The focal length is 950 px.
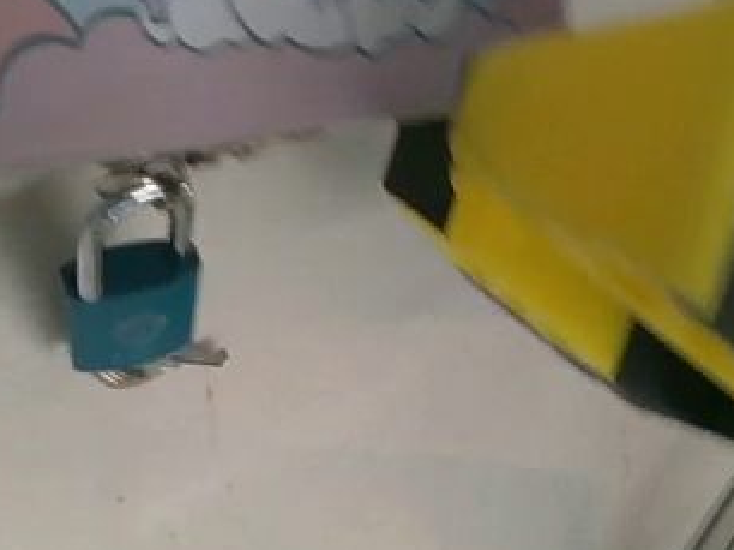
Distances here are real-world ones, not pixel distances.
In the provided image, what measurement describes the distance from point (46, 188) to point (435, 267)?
0.148m

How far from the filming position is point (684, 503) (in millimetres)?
506

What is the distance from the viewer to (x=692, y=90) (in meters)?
0.108

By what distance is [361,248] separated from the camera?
267 mm

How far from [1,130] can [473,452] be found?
0.251m

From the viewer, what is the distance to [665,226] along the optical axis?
107mm

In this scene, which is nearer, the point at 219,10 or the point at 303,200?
the point at 219,10

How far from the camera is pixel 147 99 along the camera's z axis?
0.339 feet

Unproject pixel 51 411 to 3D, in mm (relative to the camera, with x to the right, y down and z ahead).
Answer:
(-61, 26, 176)

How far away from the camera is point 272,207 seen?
235mm

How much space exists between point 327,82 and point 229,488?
0.392 ft

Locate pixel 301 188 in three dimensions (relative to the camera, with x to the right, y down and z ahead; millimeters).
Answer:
(-17, -22, 245)

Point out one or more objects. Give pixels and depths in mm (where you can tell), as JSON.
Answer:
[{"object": "padlock", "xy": [133, 301], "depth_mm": 165}, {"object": "key", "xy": [190, 354]}]

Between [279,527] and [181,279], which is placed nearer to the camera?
[181,279]

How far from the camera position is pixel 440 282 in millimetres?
302

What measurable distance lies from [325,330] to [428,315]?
53 millimetres

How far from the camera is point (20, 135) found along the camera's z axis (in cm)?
9.0

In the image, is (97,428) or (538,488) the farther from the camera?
(538,488)
